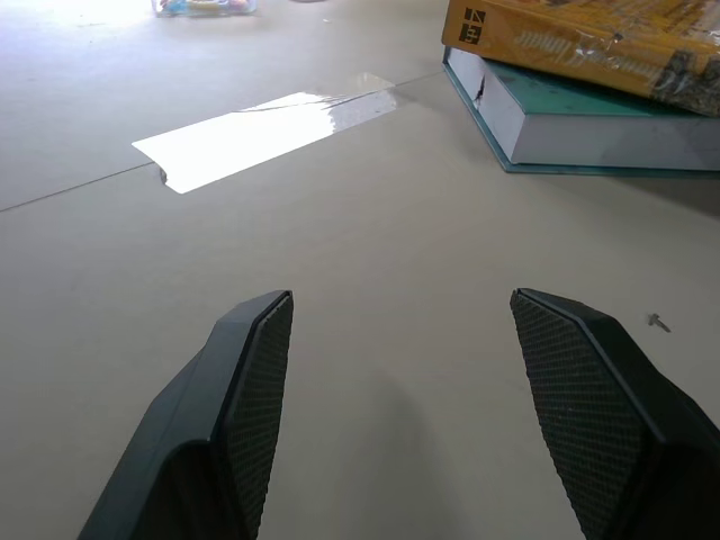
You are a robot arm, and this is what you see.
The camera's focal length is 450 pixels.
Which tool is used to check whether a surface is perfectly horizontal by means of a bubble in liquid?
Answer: A spirit level
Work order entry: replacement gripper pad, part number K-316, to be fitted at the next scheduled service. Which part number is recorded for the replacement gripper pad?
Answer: K-316
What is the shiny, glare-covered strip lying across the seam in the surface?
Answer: A strip of clear tape
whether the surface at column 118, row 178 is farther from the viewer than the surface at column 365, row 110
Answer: No.
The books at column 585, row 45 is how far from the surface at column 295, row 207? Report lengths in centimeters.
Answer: 18.2 centimeters.
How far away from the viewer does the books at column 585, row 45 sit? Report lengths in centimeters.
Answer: 23.6 centimeters.
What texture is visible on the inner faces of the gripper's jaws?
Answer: A fine, ridged grid texture
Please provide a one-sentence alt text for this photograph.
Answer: A gripper's two dark jaws are open above a pale surface, with stacked books and a shiny strip of tape beyond them.
